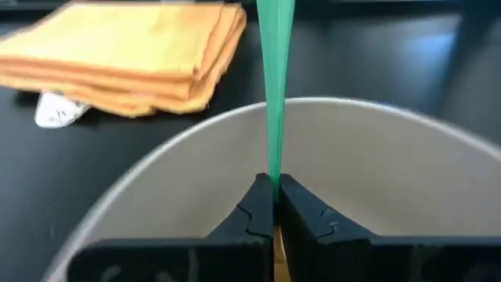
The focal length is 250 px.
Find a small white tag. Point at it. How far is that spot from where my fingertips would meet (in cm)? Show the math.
Where the fingertips would meet: pixel (276, 187), depth: about 11.0 cm
Small white tag: pixel (55, 110), depth: about 22.6 cm
Ahead = object depth - fingertip depth = 22.6 - 11.0 = 11.6 cm
Right of the fingertips: about -18.8 cm
Down from the fingertips: about -4.9 cm
Distance = sqrt(ahead^2 + right^2 + down^2) = sqrt(11.6^2 + (-18.8)^2 + (-4.9)^2) = 22.6 cm
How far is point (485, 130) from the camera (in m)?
0.188
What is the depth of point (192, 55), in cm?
24.1
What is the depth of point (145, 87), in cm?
22.3
